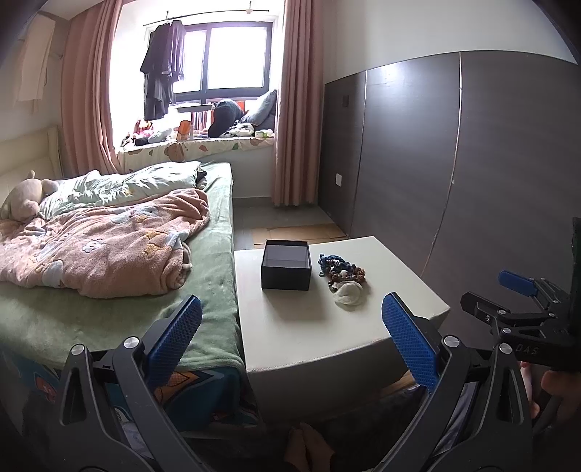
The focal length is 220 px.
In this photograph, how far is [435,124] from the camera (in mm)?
727

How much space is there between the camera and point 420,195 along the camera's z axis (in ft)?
2.94

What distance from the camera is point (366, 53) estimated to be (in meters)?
1.08

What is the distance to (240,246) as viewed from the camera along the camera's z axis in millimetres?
1494

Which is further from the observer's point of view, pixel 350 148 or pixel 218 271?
pixel 350 148

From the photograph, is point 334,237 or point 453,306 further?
point 334,237

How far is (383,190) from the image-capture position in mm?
1180

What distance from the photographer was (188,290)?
0.45 meters

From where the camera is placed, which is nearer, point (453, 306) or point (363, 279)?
point (363, 279)

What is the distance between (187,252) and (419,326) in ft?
1.88

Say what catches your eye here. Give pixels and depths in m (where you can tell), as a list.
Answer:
- cluttered window seat (197,143)
- dark panelled wall (472,163): 0.588 m
- bed (109,254): 0.412 m
- open black box (285,267): 0.458 m
- white stool-like table (312,323): 0.397 m

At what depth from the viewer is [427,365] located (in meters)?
0.07

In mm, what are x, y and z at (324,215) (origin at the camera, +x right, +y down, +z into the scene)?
(308, -157, 2030)

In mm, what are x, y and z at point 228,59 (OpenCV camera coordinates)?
(-819, -2273, 2180)

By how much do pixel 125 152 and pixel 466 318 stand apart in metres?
2.71

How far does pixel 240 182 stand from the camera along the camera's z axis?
201.4 cm

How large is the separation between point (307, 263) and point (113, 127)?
7.426ft

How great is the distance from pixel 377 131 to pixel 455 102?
23.32 inches
